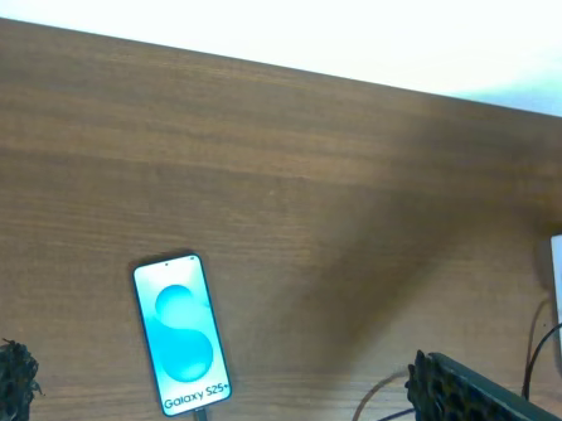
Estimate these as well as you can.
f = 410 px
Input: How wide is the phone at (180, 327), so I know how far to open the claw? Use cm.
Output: 7.6 cm
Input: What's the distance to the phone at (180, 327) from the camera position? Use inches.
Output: 17.2 in
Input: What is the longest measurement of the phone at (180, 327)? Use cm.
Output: 15.9 cm
